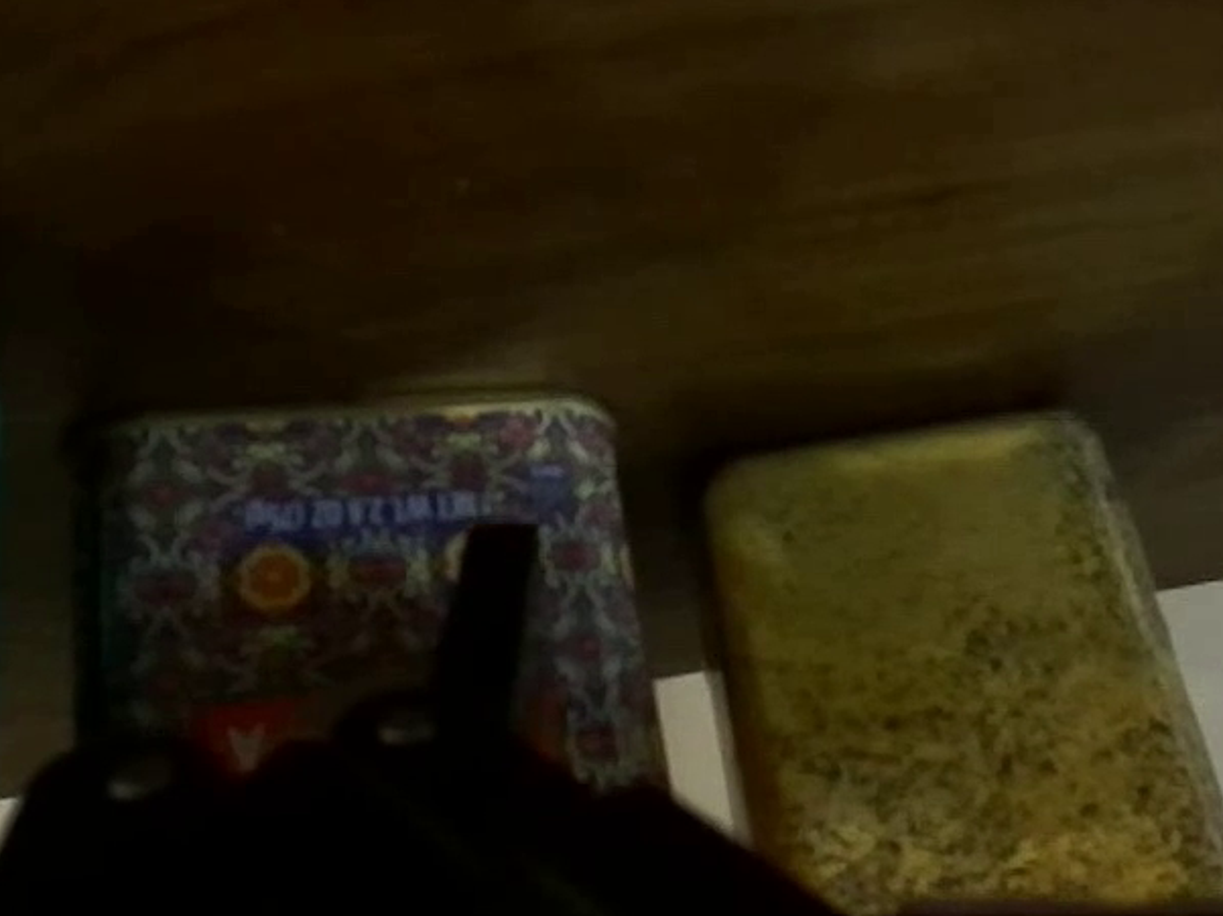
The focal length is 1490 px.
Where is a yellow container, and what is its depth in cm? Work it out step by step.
Position in the image: (961, 713)
Endpoints: (731, 712), (1169, 647)
Size in pixels = √((1169 − 731)² + (712 − 647)²) = 443 px
Real size ≈ 5.6 cm
Depth = focal length × real size / size in pixels = 1490 × 5.6 / 443 = 18.8 cm
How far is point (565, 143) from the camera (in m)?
0.140
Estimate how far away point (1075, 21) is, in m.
0.137
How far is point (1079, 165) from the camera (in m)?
0.158
